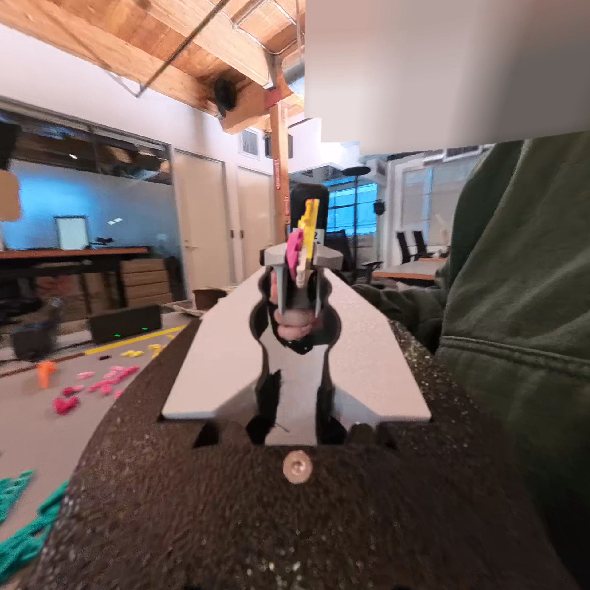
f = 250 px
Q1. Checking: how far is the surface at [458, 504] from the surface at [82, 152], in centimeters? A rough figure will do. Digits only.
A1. 441

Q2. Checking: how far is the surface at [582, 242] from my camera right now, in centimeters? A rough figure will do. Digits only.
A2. 12

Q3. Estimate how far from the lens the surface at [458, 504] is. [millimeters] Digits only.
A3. 45

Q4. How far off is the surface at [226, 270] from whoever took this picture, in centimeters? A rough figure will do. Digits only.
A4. 480

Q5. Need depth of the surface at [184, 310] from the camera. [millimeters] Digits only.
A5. 647

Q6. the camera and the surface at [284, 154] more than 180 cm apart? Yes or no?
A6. Yes

